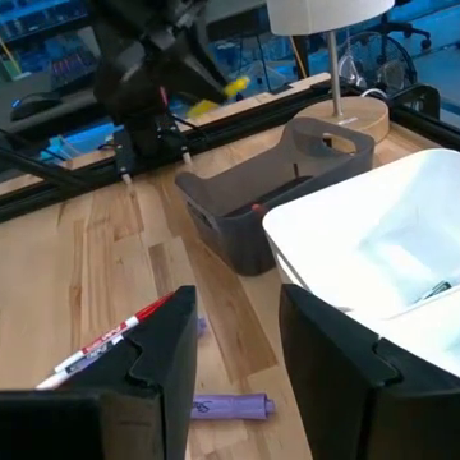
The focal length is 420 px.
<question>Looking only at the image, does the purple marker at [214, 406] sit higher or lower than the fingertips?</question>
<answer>Lower.</answer>
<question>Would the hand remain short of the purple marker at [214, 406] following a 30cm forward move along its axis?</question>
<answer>No.</answer>
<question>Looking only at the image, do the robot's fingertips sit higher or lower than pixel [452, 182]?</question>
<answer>Lower.</answer>
